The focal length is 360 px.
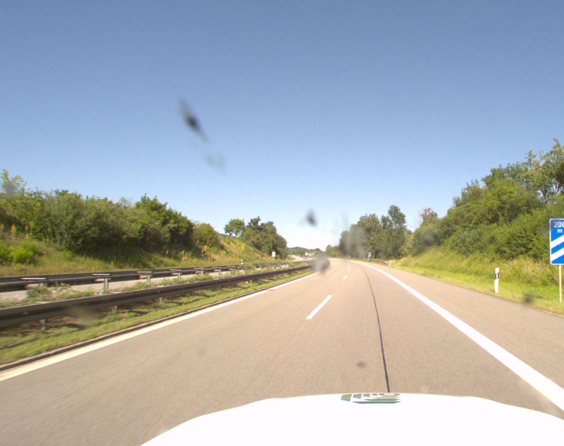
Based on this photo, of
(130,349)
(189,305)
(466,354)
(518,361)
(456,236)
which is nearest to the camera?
(518,361)

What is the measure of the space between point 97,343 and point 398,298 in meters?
9.09

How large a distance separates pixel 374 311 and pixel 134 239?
39.6 metres

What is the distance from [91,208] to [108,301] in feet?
96.4

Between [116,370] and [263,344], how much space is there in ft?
7.18

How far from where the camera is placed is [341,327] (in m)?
7.75

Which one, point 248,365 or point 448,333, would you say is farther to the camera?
point 448,333

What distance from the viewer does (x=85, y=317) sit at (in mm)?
9339

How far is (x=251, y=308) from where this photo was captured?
11863mm

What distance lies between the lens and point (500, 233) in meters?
26.9

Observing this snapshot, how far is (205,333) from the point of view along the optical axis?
8168mm

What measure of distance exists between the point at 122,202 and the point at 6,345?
136 feet

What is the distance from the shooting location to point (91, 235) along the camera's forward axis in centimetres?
3589

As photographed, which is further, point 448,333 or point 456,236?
point 456,236

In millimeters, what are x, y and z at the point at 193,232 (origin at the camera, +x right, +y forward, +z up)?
(-12211, 58557, -1593)

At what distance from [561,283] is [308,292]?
1129cm

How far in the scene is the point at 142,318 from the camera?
32.1 feet

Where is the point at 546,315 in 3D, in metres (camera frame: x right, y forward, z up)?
(6.44, 7.53, -2.19)

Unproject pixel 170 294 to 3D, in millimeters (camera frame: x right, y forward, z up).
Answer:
(-3170, 11879, -2170)

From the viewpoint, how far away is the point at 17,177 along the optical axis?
33.9 meters

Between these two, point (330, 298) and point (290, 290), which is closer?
point (330, 298)

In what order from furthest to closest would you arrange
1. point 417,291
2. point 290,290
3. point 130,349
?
point 290,290
point 417,291
point 130,349

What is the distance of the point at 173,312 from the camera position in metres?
11.1
